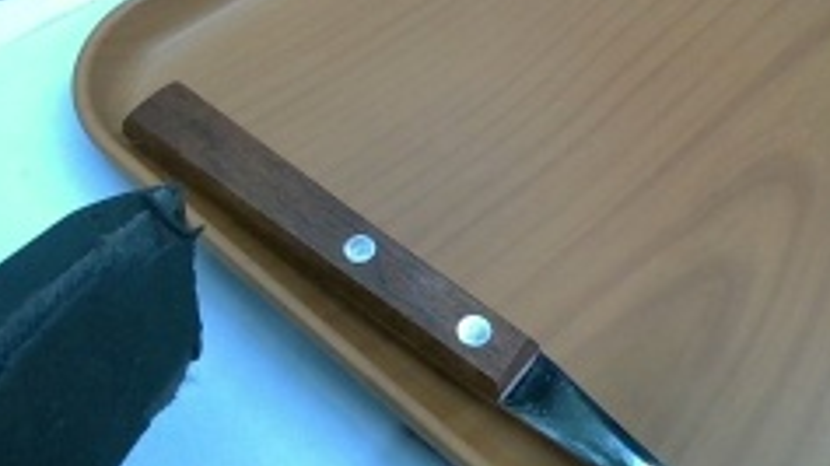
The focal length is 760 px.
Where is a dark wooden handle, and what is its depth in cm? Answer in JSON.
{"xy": [183, 134], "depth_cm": 15.6}
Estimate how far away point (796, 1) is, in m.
0.23
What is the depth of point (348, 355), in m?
0.13
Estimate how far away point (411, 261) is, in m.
0.14
